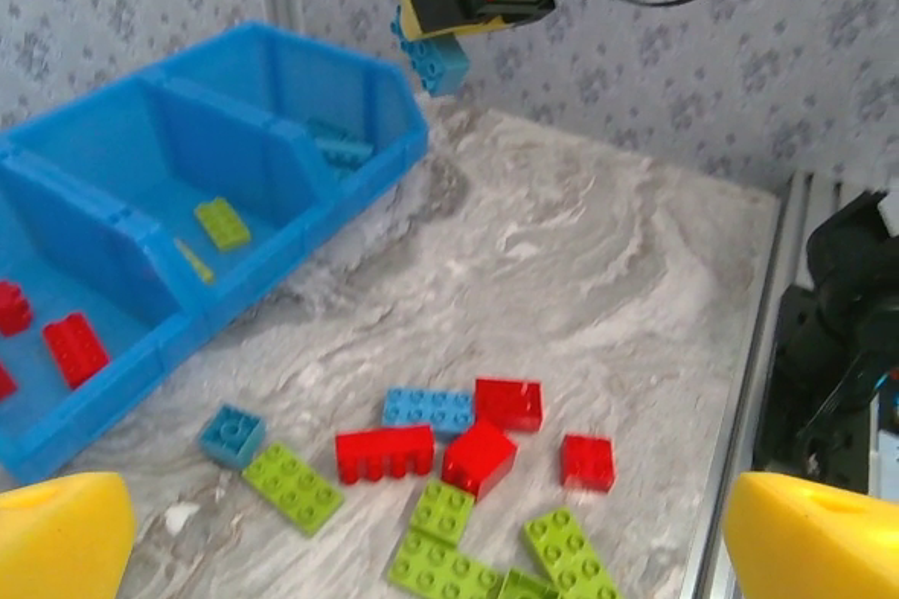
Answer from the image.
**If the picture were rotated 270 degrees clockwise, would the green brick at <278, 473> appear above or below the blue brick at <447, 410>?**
below

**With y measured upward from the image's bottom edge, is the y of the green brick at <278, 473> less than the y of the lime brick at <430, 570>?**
no

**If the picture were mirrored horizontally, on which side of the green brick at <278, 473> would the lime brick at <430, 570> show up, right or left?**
left

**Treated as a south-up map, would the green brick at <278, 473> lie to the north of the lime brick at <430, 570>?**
no

